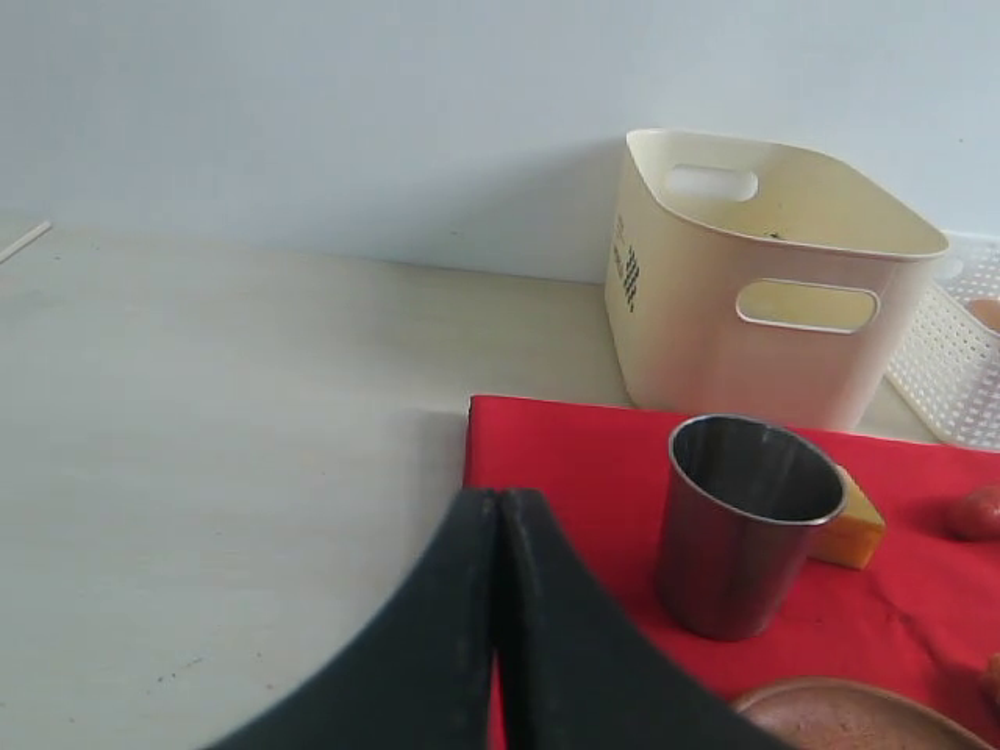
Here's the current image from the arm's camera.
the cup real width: 2.5 inches.
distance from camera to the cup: 12.2 inches.
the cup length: 3.8 inches.
